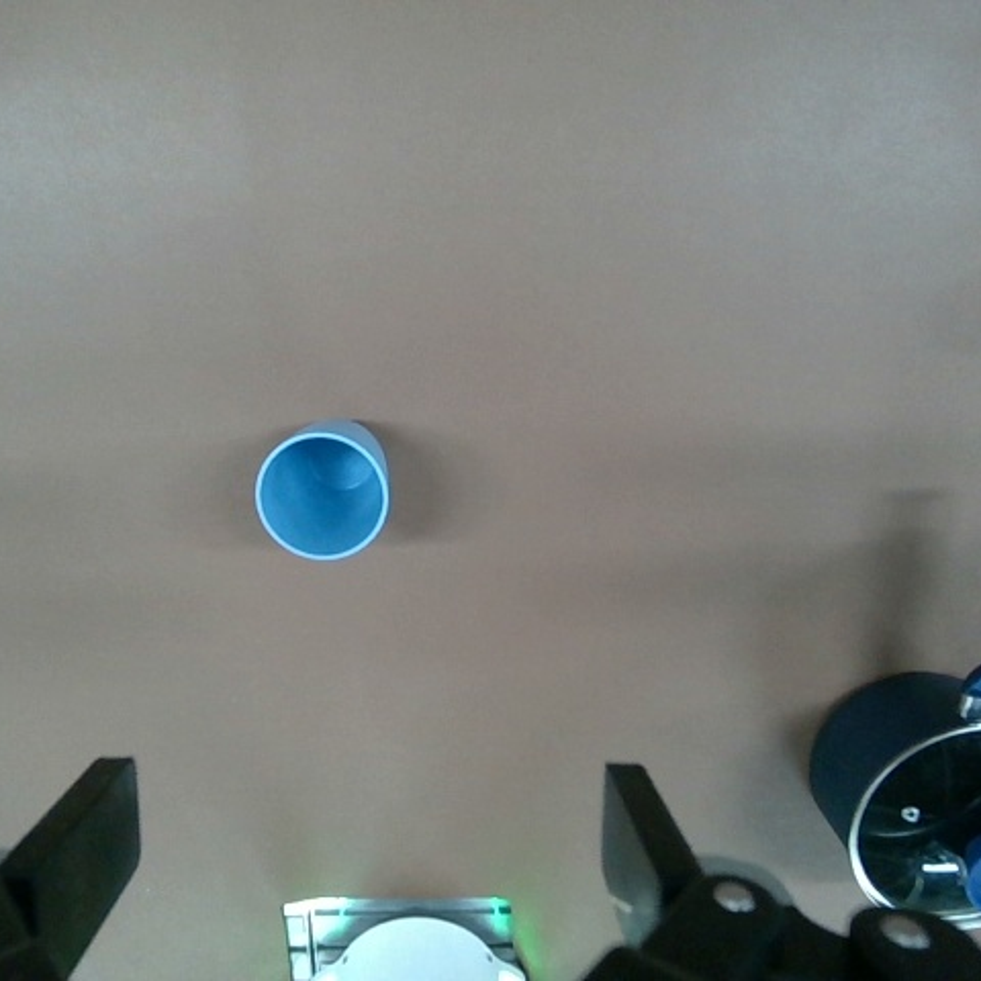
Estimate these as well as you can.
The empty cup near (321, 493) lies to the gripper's left.
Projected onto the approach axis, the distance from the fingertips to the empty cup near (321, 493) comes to 40 centimetres.
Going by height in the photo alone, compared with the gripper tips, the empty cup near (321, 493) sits higher.
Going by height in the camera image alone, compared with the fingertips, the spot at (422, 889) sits lower.
